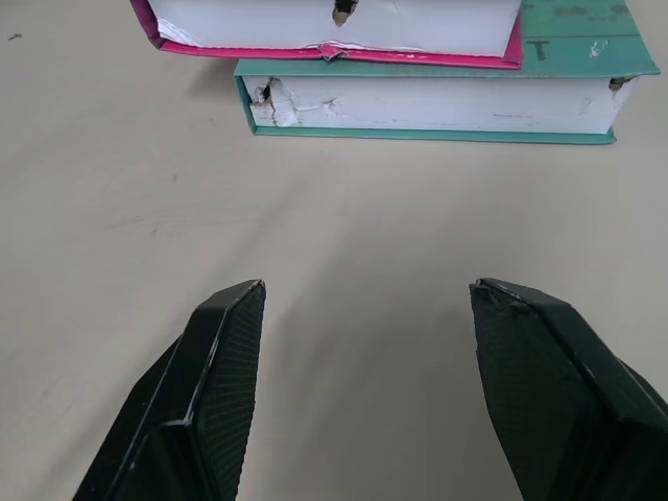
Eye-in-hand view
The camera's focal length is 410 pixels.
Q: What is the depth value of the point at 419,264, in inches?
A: 6 in
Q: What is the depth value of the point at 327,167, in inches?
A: 7 in
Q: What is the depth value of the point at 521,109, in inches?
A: 7 in
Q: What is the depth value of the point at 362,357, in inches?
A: 5 in
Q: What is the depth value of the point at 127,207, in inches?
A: 7 in
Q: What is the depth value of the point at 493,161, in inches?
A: 7 in
